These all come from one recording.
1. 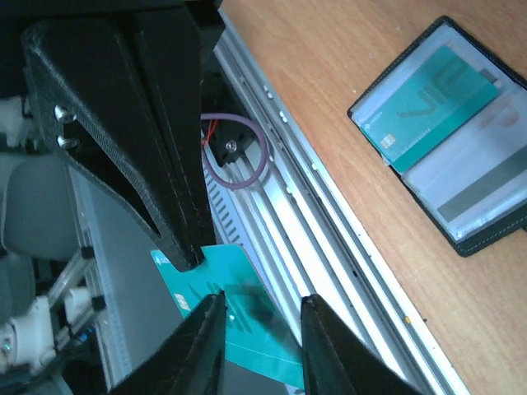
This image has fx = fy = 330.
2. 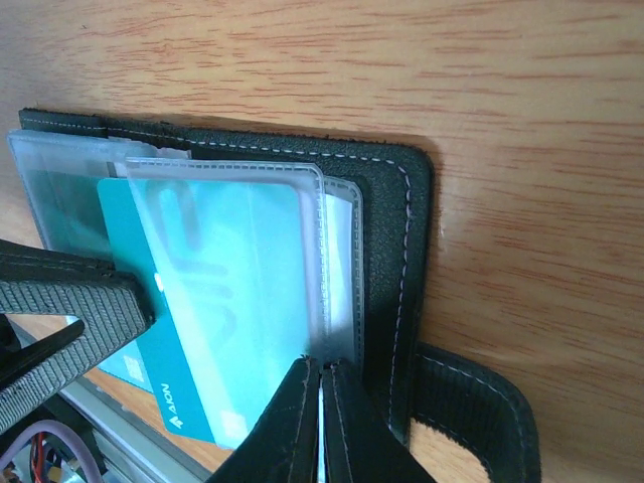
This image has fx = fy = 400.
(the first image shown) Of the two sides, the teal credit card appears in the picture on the right.
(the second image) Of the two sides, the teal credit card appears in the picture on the left.
